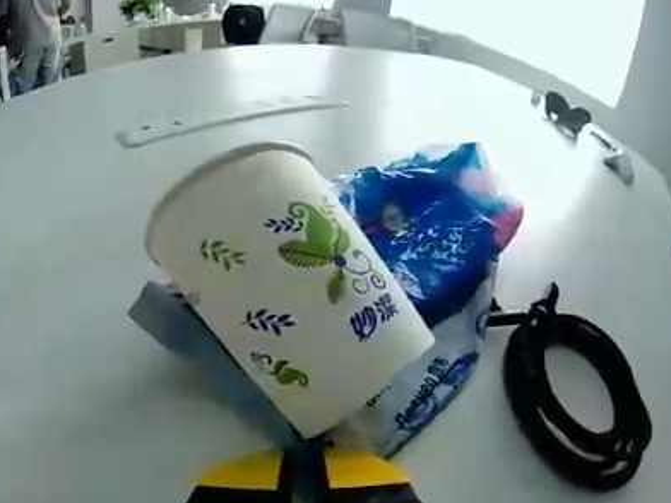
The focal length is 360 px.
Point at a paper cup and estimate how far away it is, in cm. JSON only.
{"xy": [250, 235], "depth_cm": 9.8}
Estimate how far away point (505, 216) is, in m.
0.18
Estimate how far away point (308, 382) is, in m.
0.10
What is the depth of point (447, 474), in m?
0.12
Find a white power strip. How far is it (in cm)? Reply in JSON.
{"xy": [166, 125], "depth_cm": 33.9}
